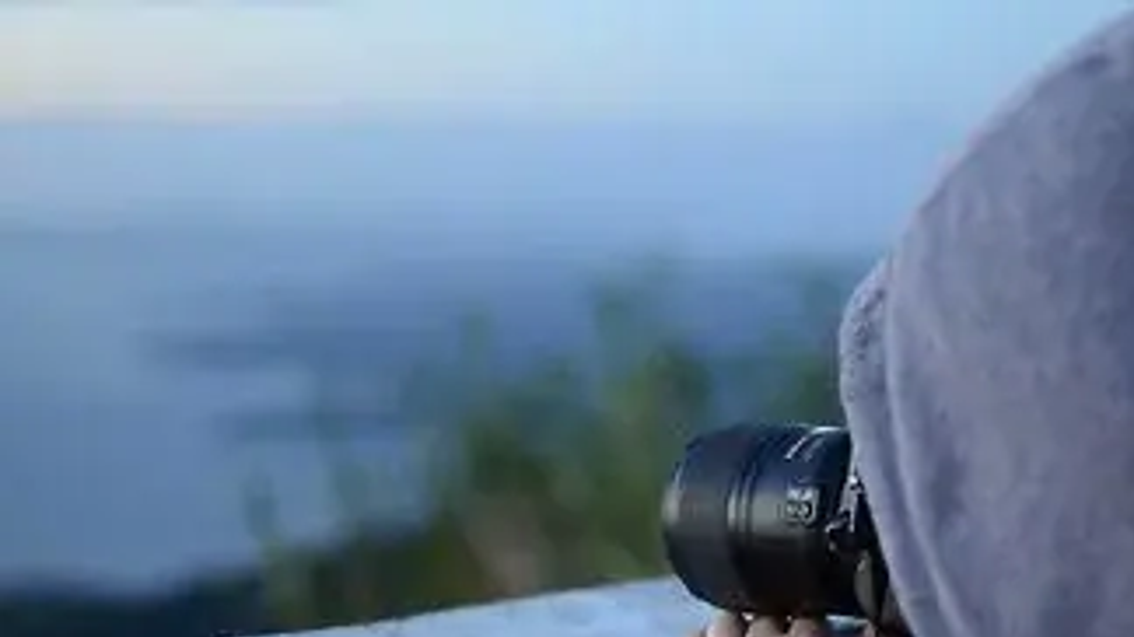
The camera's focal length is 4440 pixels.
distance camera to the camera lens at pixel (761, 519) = 185.9 centimetres
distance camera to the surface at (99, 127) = 236.7 centimetres
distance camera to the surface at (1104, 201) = 157.0 centimetres
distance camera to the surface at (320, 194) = 244.8 centimetres
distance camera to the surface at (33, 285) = 237.0 centimetres
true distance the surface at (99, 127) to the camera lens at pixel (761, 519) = 65.6 centimetres
